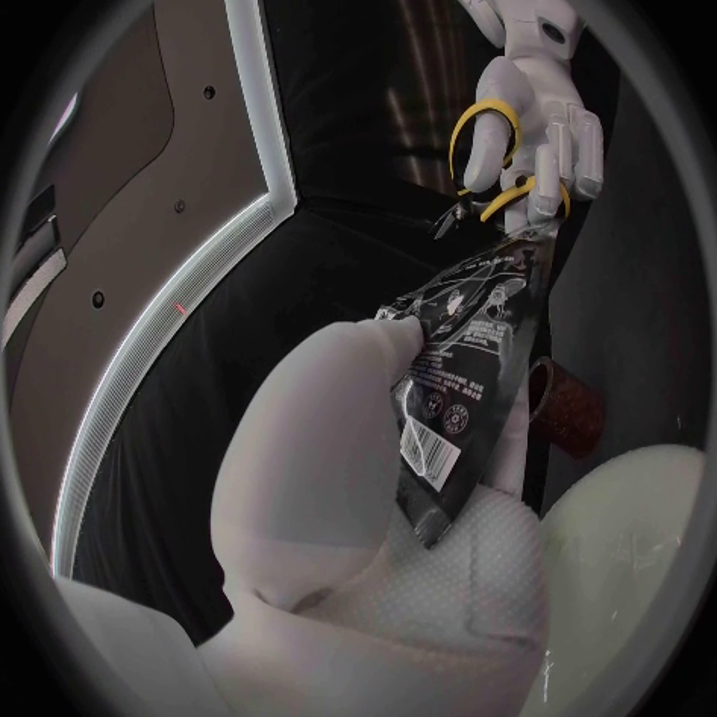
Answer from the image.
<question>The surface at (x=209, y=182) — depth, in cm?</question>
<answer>85.3</answer>
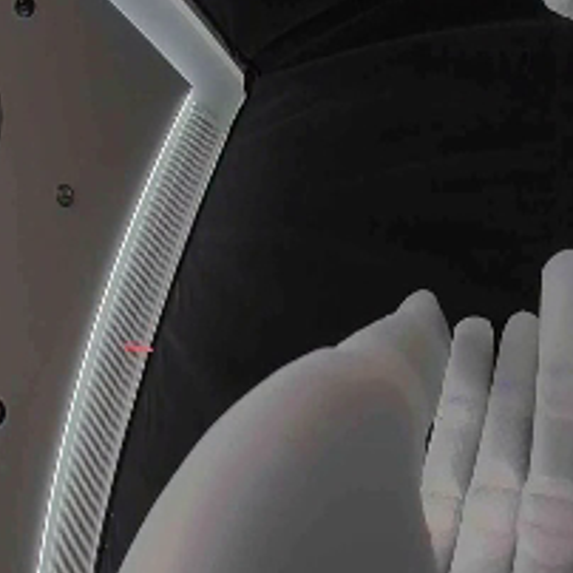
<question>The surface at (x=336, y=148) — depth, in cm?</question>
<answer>109.4</answer>
